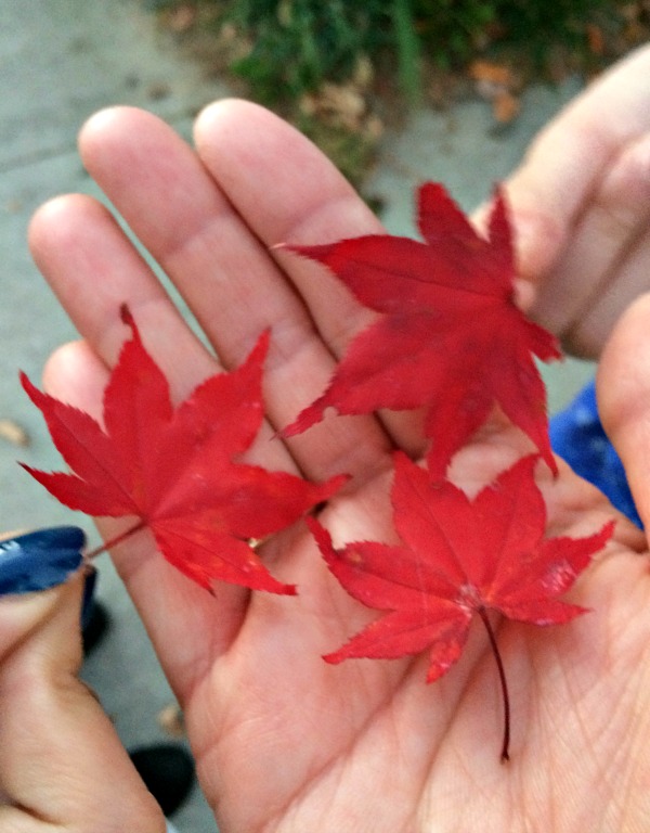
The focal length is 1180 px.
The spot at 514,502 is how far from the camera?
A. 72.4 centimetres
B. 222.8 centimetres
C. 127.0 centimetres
A
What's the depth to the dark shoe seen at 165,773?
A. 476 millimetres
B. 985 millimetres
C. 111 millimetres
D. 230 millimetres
B
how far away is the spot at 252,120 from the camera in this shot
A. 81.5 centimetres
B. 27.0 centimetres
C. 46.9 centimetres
A
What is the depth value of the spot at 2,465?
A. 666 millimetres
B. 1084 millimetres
B
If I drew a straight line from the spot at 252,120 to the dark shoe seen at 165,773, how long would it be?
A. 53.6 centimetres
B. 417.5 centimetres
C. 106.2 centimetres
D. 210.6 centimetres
A
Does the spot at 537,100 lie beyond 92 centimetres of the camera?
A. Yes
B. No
A
